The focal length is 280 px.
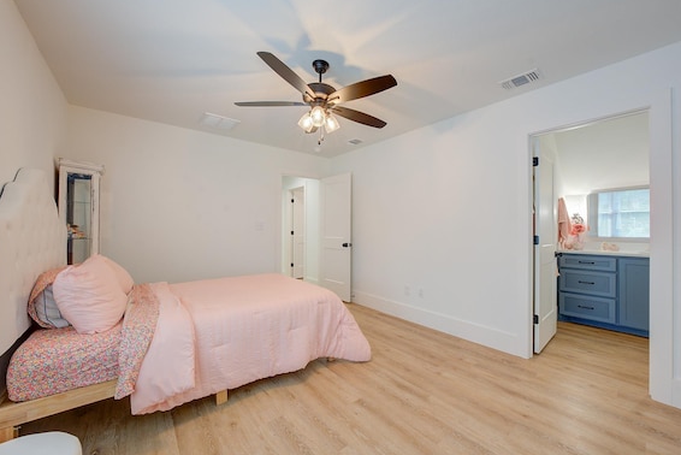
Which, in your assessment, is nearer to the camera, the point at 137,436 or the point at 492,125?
the point at 137,436

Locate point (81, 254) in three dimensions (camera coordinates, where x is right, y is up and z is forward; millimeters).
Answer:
(-2528, -273, 2921)

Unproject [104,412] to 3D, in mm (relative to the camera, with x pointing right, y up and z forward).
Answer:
(-1547, -1223, 1938)

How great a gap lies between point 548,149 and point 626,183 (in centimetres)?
175

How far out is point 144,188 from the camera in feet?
11.2

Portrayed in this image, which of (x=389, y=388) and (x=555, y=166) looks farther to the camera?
(x=555, y=166)

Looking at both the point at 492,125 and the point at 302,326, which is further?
the point at 492,125

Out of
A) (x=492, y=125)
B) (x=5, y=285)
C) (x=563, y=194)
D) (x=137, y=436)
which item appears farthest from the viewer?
(x=563, y=194)

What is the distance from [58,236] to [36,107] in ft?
3.14

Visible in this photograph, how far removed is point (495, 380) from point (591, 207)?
3206mm

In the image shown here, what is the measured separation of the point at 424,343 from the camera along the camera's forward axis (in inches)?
113

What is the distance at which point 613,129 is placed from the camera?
3.24 m

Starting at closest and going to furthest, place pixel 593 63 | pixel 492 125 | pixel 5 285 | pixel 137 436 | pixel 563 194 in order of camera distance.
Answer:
pixel 5 285 → pixel 137 436 → pixel 593 63 → pixel 492 125 → pixel 563 194

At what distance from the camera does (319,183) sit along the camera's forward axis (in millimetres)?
4994

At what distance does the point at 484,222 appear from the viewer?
283cm

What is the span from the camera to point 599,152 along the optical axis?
349 centimetres

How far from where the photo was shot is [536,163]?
8.45 feet

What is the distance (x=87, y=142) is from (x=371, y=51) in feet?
10.2

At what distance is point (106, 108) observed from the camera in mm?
3151

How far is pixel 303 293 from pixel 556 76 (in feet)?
9.15

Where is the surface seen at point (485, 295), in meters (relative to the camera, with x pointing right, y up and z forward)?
(1.51, -0.71, 2.81)

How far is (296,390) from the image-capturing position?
83.4 inches

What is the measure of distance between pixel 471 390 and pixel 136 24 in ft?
11.0
